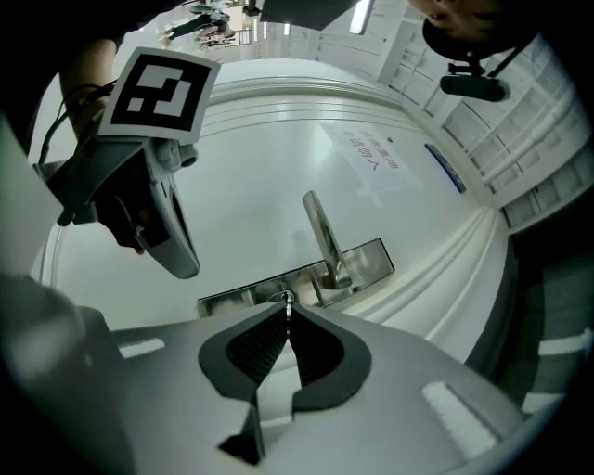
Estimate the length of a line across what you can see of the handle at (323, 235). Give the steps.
True span ~ 12.9 cm
Edge pixels: (309, 191), (341, 288)
Span in the image = sqrt((341 - 309)**2 + (288 - 191)**2) = 102 px
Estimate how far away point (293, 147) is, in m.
0.322
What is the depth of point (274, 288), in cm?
19.2
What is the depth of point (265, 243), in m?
0.226
